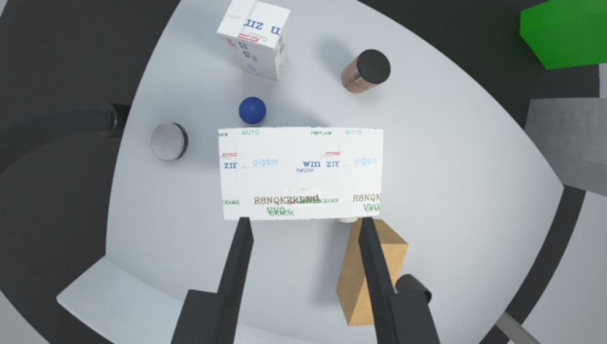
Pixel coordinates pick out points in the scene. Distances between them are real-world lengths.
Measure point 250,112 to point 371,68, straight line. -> 236 mm
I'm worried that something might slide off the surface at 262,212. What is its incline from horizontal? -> 0°
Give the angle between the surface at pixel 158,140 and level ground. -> 0°
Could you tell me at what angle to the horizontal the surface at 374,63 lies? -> 0°
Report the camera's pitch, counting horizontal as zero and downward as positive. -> 79°
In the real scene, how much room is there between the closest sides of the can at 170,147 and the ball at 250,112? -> 130 mm
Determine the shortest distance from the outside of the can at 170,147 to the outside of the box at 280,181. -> 142 mm
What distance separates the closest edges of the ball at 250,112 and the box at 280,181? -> 10 mm
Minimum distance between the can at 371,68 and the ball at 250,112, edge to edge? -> 172 mm
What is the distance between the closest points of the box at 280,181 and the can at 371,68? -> 90 mm
